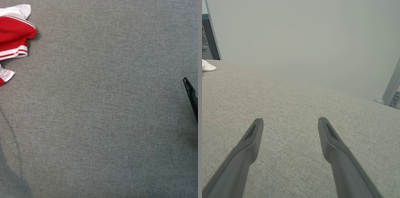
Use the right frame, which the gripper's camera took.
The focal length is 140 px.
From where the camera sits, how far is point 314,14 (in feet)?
1.680

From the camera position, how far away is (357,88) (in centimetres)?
54.3

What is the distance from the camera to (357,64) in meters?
0.511

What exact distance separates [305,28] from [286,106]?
44.5cm

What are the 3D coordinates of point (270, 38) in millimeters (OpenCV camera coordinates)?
(-145, -284, 648)

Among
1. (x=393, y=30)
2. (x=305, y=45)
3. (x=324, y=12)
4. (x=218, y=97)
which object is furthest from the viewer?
(x=305, y=45)

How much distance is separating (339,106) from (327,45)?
376 millimetres

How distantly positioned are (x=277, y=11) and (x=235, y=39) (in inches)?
13.13

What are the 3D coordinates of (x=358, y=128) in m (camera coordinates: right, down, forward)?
(0.073, 0.038, 0.178)

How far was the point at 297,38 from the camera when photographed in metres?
0.583

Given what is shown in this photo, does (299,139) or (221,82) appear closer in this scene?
(299,139)

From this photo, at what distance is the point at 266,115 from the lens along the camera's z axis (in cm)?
18.5

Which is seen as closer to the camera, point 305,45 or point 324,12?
point 324,12

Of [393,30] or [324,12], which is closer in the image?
[393,30]

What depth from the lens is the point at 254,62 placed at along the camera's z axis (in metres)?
0.764

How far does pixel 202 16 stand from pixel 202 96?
1549 mm

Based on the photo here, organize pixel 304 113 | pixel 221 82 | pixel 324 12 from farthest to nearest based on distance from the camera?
pixel 324 12
pixel 221 82
pixel 304 113

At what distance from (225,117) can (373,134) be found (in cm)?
19.2

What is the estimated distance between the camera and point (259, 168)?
0.117 meters

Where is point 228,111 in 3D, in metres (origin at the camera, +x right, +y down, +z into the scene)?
(-0.104, 0.018, 0.187)

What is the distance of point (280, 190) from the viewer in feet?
0.335

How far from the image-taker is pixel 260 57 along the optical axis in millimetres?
730

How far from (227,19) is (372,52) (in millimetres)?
733
